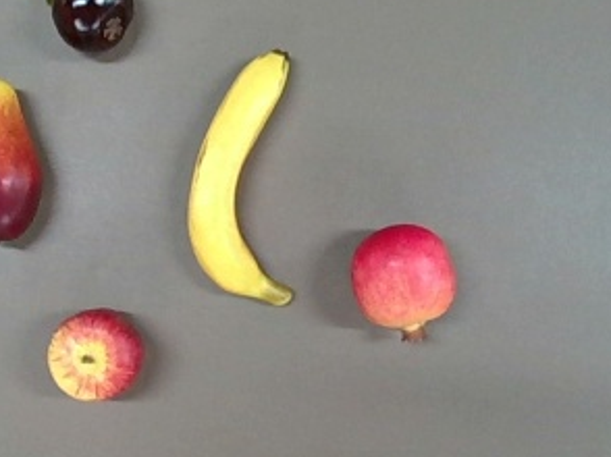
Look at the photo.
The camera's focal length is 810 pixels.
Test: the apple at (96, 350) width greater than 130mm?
No.
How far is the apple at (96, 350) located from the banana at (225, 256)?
120mm.
